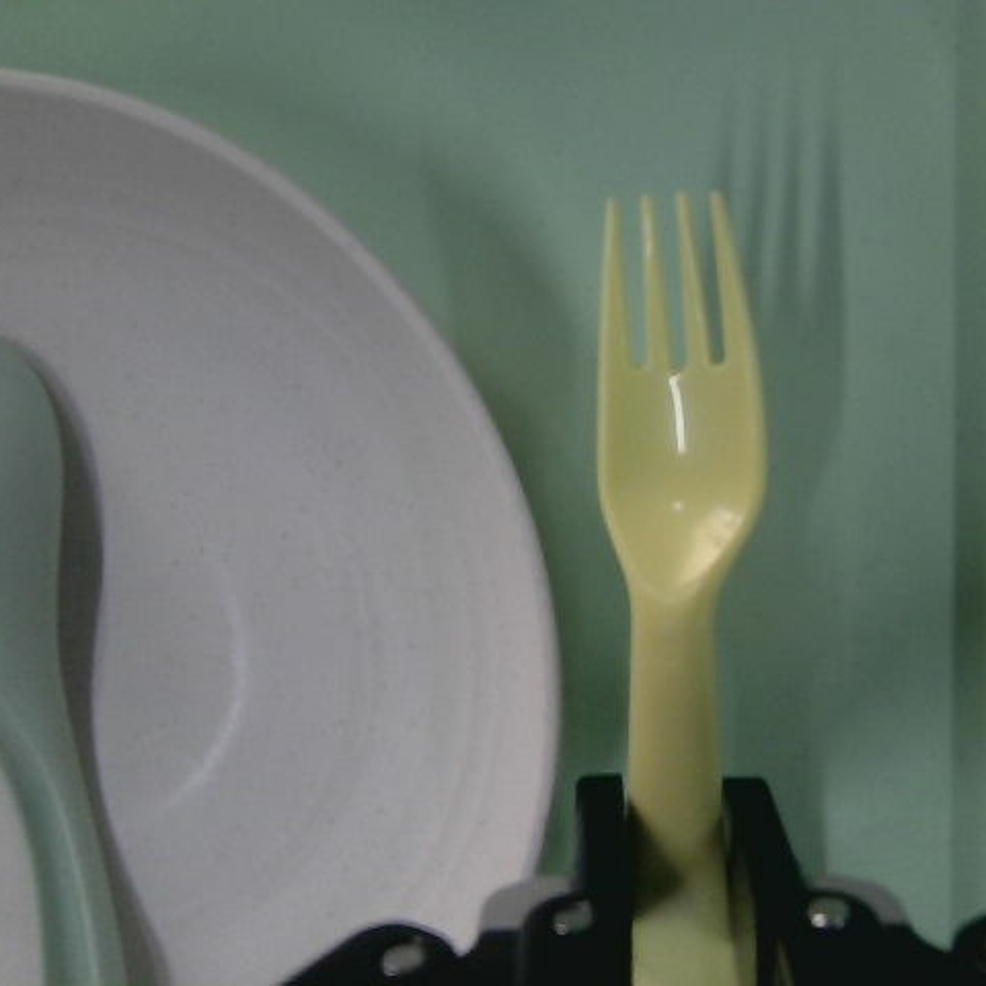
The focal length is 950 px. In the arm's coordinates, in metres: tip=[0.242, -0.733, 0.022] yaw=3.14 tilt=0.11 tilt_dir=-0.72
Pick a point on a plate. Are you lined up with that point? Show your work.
Plate: pixel (313, 656)
Spot straight below the gripper: (673, 839)
Gap right in the picture ≈ -0.066 m
Gap up in the picture ≈ 0.029 m
Picture right, in the arm's axes = (cos(yaw), sin(yaw)) = (cos(3.14), sin(3.14)) = (-1.000, 0.002)
Picture up, in the arm's axes = (-sin(yaw), cos(yaw)) = (-0.002, -1.000)
Move = gap right * picture right + gap up * picture up = -0.066 * (-1.000, 0.002) + 0.029 * (-0.002, -1.000) = (0.066, -0.029) m
Goal = tip + move = (0.242, -0.733) + (0.066, -0.029) = (0.308, -0.762) m
Distance to move = sqrt(0.066^2 + (-0.029)^2) = 0.072 m
Lined up (within 0.02 m)? 0.072 >= 0.02, so no
